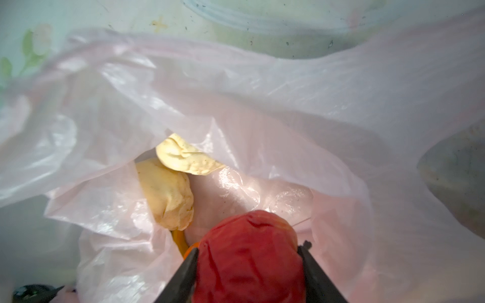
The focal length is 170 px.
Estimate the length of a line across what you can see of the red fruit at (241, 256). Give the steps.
Real size: about 4.7 cm
Edges: (198, 256), (299, 256)
Size in the image = 299 - 198 = 101 px
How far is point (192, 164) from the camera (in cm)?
15.8
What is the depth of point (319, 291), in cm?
7.0
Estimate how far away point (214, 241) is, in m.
0.08
